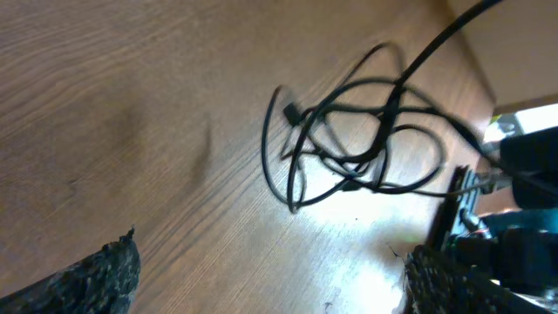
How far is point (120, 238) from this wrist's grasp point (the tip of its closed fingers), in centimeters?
19.6

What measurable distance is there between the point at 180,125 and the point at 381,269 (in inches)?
13.37

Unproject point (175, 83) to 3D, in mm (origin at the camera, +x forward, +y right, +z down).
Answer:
(284, -105, -75)

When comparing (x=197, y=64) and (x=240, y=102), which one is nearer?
(x=197, y=64)

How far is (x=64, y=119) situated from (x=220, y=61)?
159 mm

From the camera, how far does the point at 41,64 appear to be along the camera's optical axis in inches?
8.86

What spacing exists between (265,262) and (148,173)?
15.2 cm

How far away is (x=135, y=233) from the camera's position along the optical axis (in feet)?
0.796

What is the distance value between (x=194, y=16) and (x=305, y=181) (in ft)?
0.751

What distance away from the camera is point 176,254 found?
10.16 inches

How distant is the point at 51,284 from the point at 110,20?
0.271 meters

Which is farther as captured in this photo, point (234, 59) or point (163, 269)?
point (234, 59)

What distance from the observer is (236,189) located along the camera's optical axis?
0.991ft

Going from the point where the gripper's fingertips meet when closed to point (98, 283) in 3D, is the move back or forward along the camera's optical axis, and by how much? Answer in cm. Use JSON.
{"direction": "back", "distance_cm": 2.1}

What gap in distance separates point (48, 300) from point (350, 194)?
14.54 inches

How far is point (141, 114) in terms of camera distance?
26.1 cm

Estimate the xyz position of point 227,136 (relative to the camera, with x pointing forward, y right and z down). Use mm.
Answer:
(306, -56, -23)

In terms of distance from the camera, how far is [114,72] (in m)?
0.254

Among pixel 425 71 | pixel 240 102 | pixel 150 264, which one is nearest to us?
pixel 150 264

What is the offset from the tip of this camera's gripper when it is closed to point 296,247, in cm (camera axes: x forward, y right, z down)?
(23.7, 2.0, 7.2)

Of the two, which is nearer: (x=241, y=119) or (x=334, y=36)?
(x=241, y=119)

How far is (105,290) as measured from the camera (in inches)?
3.06

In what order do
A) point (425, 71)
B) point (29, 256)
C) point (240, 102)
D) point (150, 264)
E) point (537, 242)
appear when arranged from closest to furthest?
point (29, 256), point (150, 264), point (240, 102), point (537, 242), point (425, 71)

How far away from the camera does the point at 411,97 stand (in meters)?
0.534

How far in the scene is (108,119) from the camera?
24.5cm

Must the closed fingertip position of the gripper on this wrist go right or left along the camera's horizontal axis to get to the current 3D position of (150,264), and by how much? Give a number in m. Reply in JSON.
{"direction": "left", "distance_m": 0.112}

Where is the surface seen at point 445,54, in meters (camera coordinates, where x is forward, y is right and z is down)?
(0.649, 0.383, -0.239)
